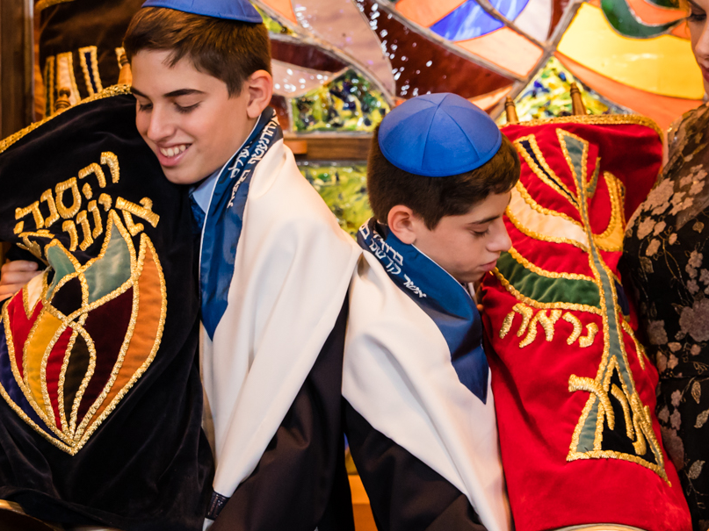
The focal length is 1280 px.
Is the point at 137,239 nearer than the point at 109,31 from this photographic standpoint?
Yes

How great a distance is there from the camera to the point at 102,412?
175 cm

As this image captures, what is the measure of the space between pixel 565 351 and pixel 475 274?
194 mm

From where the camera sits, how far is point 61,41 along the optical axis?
2.59m

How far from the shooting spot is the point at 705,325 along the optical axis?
6.52ft

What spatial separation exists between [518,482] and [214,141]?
672 millimetres

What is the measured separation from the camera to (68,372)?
1.78 metres

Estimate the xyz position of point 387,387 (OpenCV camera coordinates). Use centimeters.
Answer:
(5, 18, 185)

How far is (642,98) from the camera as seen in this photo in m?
3.17

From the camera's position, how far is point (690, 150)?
217 centimetres

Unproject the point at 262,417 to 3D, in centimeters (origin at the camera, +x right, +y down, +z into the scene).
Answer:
(-13, 21, 181)

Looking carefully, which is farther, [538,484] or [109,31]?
[109,31]

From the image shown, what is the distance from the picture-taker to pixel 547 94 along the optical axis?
3169 mm

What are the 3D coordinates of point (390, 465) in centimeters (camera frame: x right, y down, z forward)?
(5, 29, 182)

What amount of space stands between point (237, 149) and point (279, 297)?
0.87 feet

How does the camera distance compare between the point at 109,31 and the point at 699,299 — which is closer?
the point at 699,299

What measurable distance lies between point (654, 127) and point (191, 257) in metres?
0.85

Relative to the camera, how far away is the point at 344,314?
6.19 feet

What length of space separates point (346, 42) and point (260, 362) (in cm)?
152

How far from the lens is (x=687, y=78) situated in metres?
3.16

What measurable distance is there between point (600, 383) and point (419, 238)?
0.35 meters
